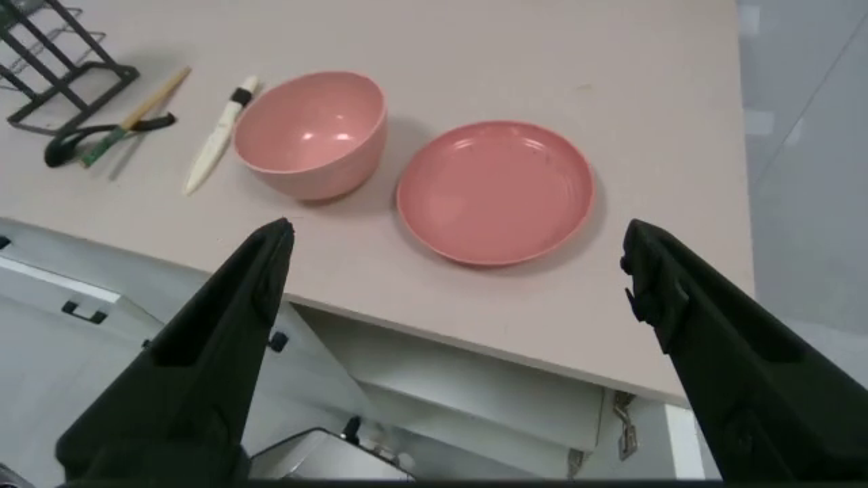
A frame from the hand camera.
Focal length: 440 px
> Check whether the plate measures more than 3 inches from side to side.
[A] Yes
[B] No
[A]
